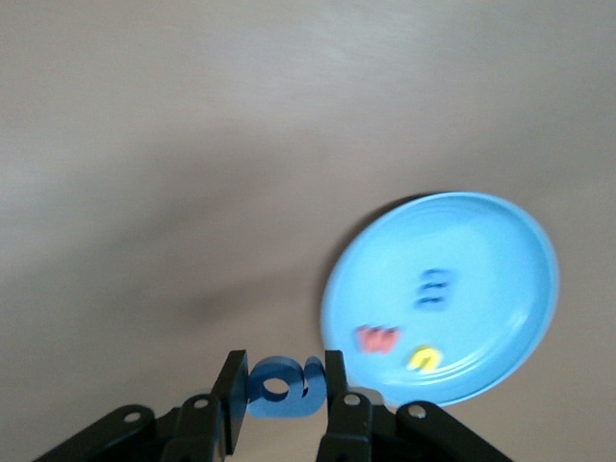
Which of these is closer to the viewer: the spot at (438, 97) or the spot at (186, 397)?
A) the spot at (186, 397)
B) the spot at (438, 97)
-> B
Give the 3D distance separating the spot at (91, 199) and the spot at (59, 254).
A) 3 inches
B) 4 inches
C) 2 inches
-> C
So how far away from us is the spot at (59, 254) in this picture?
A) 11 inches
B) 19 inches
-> A
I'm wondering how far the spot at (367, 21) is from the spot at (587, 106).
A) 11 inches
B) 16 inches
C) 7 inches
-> C
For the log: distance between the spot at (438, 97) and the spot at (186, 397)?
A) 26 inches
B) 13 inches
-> B
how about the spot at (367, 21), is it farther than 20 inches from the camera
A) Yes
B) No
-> B
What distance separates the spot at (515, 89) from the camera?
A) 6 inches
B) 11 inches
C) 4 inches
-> B
